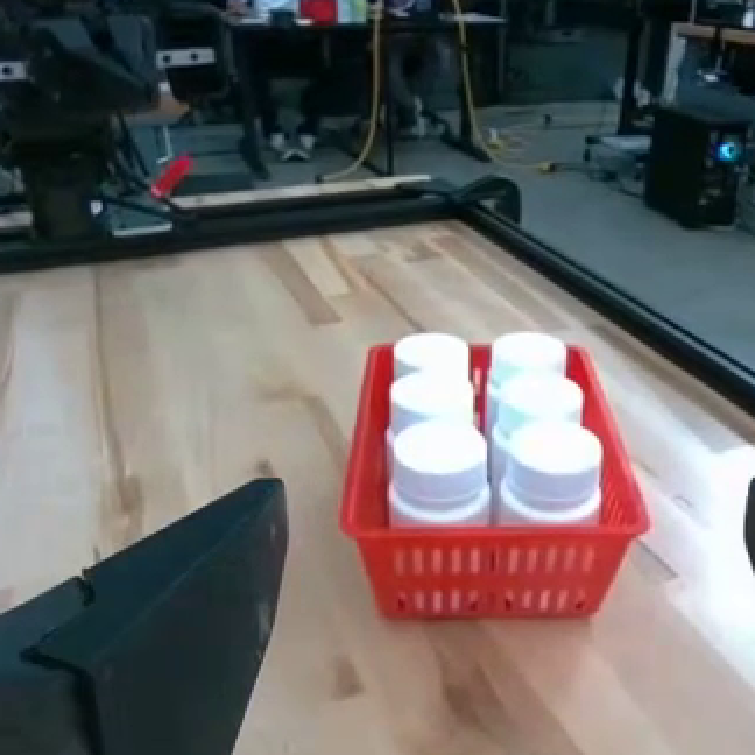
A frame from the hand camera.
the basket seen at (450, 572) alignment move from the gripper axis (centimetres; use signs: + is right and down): (-1.6, +11.2)
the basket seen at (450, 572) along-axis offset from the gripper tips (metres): 0.151
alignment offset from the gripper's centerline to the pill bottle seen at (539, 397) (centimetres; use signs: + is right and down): (+2.1, +6.2)
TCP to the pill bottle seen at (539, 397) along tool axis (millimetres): 205
